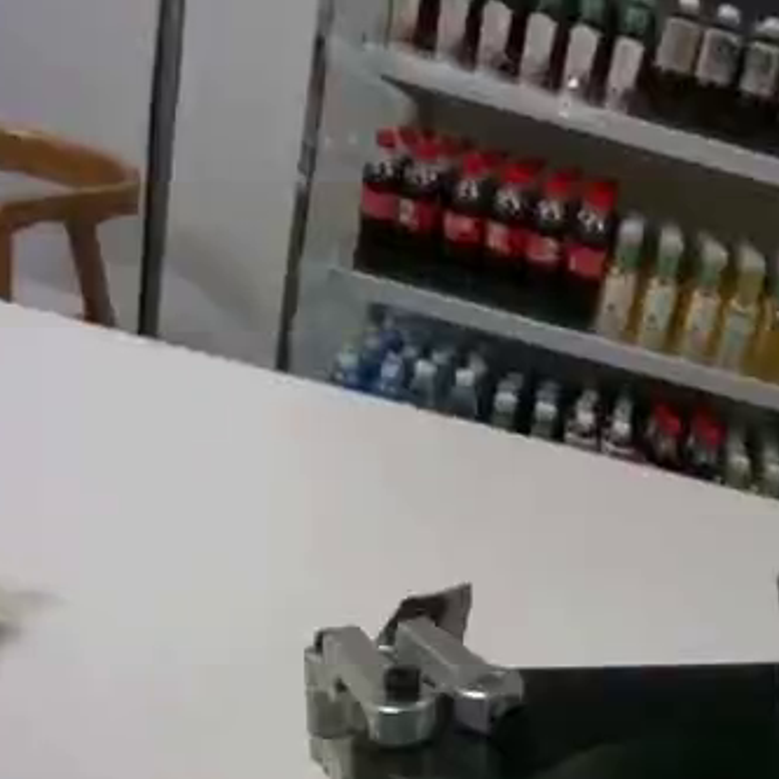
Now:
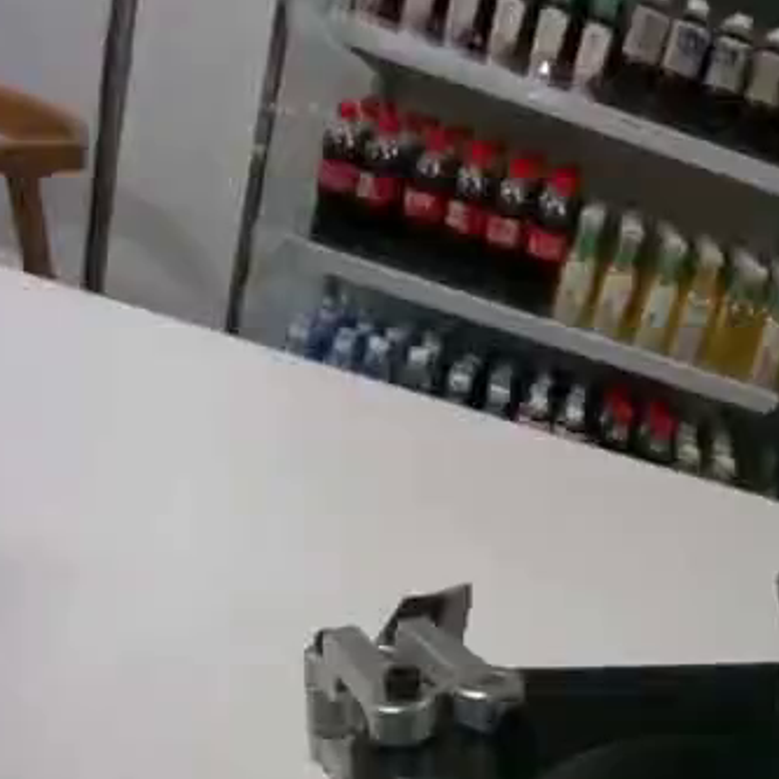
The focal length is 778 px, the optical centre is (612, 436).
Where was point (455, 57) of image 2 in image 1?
[488, 80]
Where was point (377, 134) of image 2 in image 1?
[416, 161]
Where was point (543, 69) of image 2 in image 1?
[576, 86]
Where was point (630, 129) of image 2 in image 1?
[665, 141]
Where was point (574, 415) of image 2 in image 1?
[620, 429]
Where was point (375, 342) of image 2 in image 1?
[421, 366]
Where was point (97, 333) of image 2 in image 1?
[159, 378]
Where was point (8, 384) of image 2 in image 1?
[79, 435]
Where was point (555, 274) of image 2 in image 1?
[597, 290]
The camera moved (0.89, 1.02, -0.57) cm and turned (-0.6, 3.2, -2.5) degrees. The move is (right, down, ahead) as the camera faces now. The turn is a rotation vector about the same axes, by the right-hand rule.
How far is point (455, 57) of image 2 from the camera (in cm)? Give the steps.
Match in image 1: (488, 80)
Lens distortion: small
Without the rotation = (488, 80) rotated by (0.6, -3.2, 2.5) degrees = (458, 60)
Parallax in x = 458 − 455 = 3 px, too small to triangulate
Depth by eye ≈ 121.6 cm
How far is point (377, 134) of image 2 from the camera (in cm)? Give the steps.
Match in image 1: (416, 161)
Lens distortion: small
Without the rotation = (416, 161) rotated by (0.6, -3.2, 2.5) degrees = (381, 138)
Parallax in x = 381 − 377 = 4 px, too small to triangulate
Depth by eye ≈ 128.9 cm
